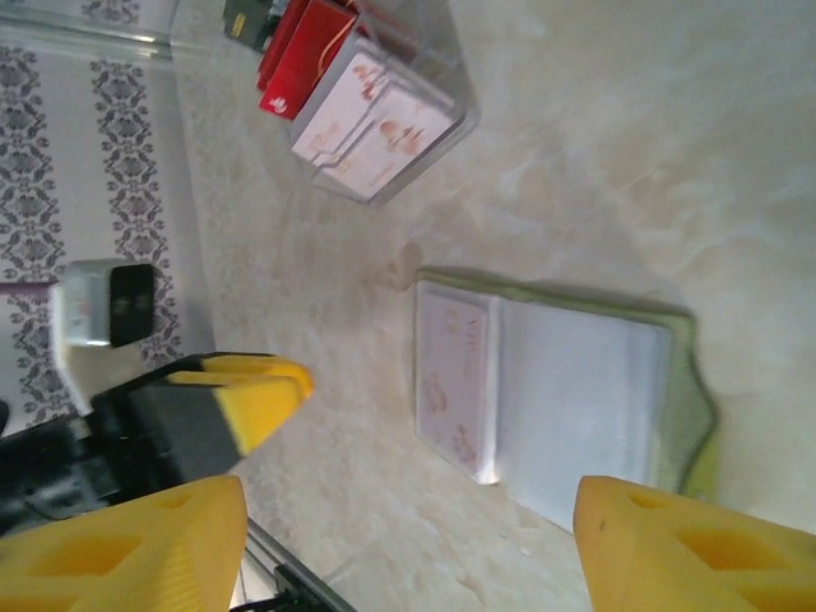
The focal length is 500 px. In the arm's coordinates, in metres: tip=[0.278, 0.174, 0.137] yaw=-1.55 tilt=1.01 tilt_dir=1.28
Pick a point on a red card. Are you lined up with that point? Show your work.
Red card: at (324, 26)
Spot straight below the gripper: (730, 378)
Error right in the picture ≈ -0.156 m
Error up in the picture ≈ 0.137 m
Picture right, in the arm's axes = (cos(yaw), sin(yaw)) = (cos(-1.55), sin(-1.55)) = (0.021, -1.000)
Picture up, in the arm's axes = (-sin(yaw), cos(yaw)) = (1.000, 0.021)
Move = error right × picture right + error up × picture up = -0.156 × (0.021, -1.000) + 0.137 × (1.000, 0.021) = (0.134, 0.159) m
New position = tip + move = (0.278, 0.174) + (0.134, 0.159) = (0.412, 0.333) m
Distance to move = √(0.134² + 0.159²) = 0.208 m
Lined up (within 0.02 m)? 0.208 ≥ 0.02, so no
